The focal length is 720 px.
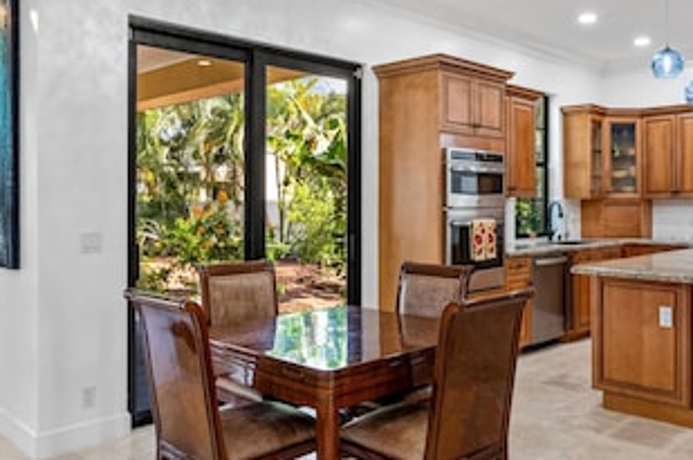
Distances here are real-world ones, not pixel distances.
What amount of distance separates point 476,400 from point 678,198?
586 cm

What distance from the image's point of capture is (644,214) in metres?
7.57

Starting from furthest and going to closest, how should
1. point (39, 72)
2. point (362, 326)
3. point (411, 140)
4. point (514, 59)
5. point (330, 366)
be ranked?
point (514, 59) > point (411, 140) > point (39, 72) > point (362, 326) > point (330, 366)

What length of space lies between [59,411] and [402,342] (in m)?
2.12

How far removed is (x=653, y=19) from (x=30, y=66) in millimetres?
5025

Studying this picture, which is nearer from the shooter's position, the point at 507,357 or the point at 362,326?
the point at 507,357

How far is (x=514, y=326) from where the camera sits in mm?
2485

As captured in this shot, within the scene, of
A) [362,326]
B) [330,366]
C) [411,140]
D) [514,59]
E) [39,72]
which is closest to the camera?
[330,366]

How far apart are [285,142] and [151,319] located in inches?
98.0

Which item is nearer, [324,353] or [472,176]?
[324,353]

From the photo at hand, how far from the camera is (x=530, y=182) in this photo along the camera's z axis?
256 inches

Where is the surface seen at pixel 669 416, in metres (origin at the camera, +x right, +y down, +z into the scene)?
(1.89, 1.08, 4.09)

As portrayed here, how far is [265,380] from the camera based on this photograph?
2564 mm

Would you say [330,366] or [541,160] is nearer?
[330,366]

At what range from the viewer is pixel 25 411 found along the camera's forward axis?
155 inches

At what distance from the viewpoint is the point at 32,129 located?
3.78 meters

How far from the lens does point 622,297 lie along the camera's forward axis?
4275 mm

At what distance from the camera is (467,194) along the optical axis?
17.4ft

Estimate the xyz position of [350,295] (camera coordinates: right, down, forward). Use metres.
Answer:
(0.05, 0.47, 5.30)

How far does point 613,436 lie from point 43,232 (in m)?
3.22

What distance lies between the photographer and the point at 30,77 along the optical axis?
12.5ft

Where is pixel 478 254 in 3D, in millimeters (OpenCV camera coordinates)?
(1018, 184, 5393)

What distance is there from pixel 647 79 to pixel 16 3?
6367mm
